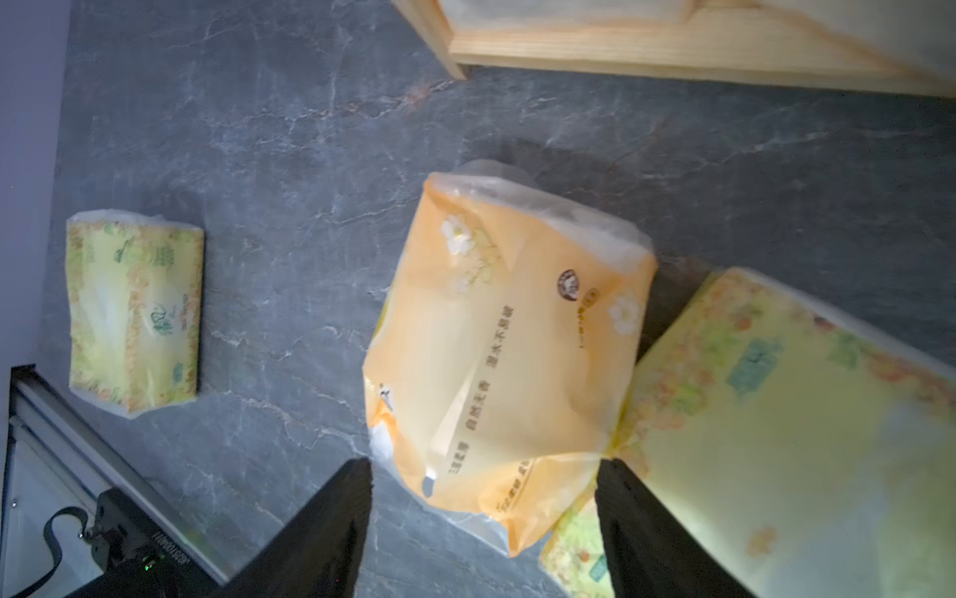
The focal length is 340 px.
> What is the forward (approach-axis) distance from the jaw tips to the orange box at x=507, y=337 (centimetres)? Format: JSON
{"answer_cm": 4.0}
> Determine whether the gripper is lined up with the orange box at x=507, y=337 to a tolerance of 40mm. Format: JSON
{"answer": true}
